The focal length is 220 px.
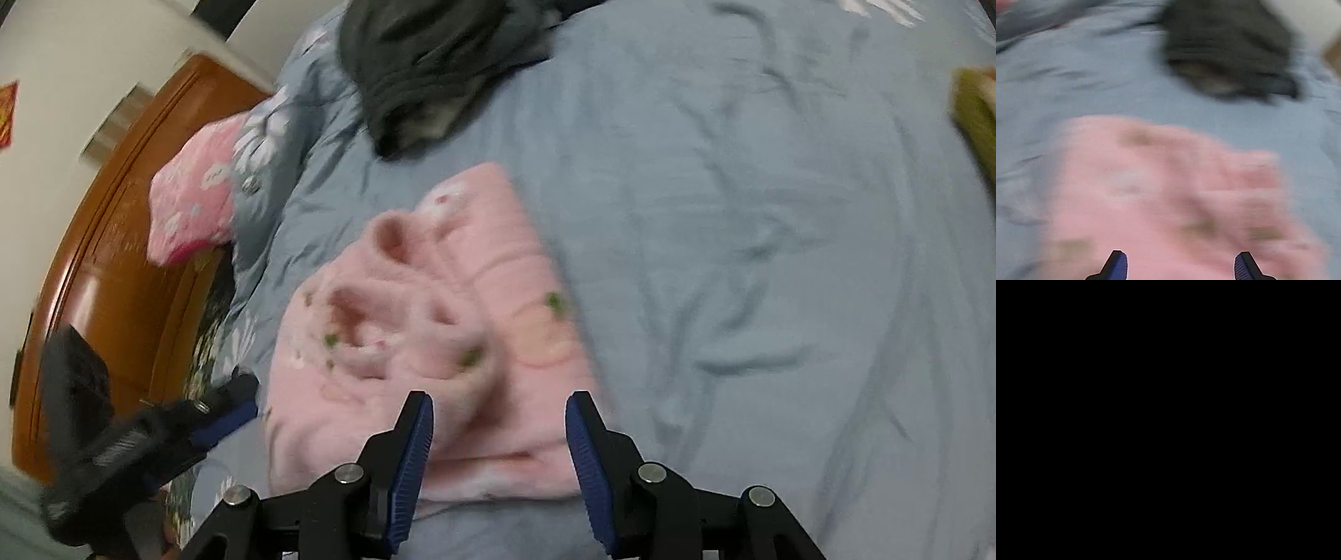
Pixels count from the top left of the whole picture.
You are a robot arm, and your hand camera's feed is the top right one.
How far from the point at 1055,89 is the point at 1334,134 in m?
0.729

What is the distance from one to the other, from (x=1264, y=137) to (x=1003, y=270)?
0.476 meters

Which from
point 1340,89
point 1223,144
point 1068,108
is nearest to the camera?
point 1068,108

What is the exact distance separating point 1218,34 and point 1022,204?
40.1 cm

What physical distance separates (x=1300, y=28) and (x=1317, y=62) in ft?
1.987

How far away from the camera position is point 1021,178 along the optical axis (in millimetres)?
236

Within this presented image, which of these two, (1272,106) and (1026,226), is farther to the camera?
(1272,106)

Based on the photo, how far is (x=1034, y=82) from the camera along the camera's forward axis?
1.011 feet

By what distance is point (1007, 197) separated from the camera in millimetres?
215

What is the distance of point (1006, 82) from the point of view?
1.000 ft

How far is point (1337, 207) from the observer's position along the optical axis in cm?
37.5

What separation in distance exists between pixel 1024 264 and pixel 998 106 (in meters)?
0.248

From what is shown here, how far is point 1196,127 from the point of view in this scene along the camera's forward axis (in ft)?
1.191

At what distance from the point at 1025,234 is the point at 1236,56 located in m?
0.418

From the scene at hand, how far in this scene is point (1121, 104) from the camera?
340 millimetres

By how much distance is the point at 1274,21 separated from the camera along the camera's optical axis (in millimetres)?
438

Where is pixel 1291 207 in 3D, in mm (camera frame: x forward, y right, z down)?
(330, 216, 107)

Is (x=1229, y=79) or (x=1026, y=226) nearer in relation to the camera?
(x=1026, y=226)

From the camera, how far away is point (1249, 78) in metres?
0.386

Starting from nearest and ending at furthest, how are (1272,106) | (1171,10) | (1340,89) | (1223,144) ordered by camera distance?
(1223,144) → (1171,10) → (1272,106) → (1340,89)

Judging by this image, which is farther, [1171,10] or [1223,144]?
[1171,10]

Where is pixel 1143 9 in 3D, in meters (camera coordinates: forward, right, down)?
(0.481, -0.065, -0.330)

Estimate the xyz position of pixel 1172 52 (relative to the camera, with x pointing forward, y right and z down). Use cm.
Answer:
(39.3, 0.5, -16.7)
